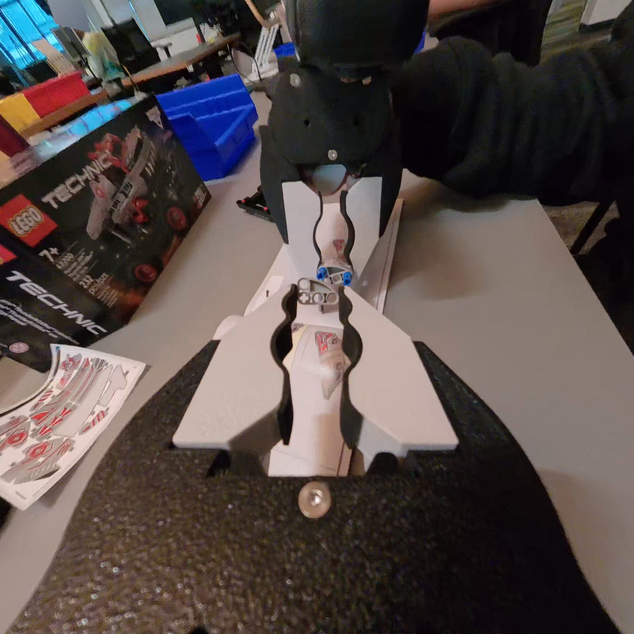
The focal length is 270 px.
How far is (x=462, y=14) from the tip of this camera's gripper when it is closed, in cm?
114.3

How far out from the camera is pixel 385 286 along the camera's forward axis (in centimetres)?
24.2

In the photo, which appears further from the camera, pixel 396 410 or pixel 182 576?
pixel 396 410

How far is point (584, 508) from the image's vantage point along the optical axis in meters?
0.129

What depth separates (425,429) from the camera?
67mm

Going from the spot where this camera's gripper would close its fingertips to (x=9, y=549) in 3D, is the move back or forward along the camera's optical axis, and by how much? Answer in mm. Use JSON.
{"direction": "forward", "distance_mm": 25}

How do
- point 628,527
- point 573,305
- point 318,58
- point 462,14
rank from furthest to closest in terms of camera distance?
point 462,14, point 573,305, point 628,527, point 318,58

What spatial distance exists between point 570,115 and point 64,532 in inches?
19.12

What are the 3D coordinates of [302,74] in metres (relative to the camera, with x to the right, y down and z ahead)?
(-0.008, -0.136, 0.149)

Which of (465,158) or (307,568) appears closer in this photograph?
(307,568)

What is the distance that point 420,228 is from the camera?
0.279 meters

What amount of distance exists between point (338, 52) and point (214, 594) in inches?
5.45

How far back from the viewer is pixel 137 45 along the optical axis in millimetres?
3303

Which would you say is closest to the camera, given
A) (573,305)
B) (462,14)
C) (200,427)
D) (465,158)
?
(200,427)

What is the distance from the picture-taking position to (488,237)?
250 millimetres

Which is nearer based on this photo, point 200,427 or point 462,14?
point 200,427

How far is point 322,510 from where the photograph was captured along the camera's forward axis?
5.2 cm

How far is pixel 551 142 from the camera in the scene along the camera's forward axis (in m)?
0.229

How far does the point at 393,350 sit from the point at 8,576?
0.913 feet

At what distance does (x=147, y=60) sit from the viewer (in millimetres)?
3364

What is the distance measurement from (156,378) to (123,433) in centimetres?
19.9

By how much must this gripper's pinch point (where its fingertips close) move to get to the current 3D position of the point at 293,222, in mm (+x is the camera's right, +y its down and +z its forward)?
(-17, -52, 34)

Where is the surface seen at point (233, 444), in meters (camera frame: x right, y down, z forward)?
(-0.020, 0.030, 0.063)

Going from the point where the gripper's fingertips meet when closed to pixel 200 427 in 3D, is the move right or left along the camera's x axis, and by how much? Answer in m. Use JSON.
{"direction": "left", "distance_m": 0.029}

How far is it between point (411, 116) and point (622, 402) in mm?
244

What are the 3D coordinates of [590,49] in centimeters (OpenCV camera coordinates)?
(22.6, -22.1, 22.0)

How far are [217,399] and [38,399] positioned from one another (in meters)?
0.302
